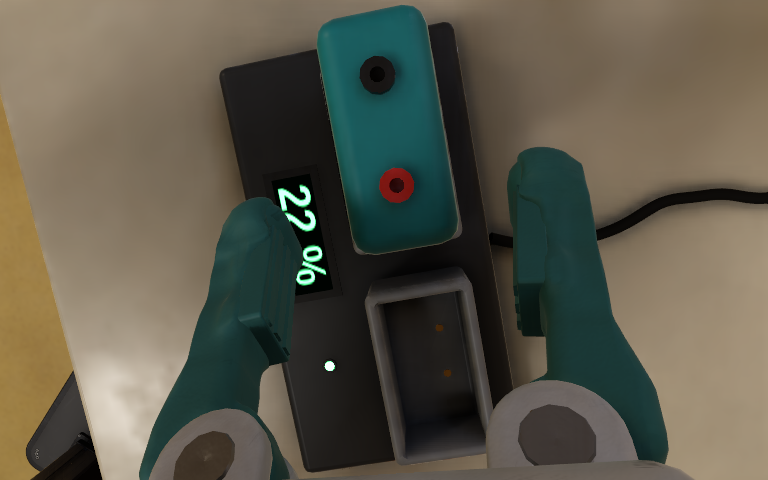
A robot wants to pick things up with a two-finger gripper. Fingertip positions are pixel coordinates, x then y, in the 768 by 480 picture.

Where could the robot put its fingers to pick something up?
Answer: [[310, 156], [473, 126]]

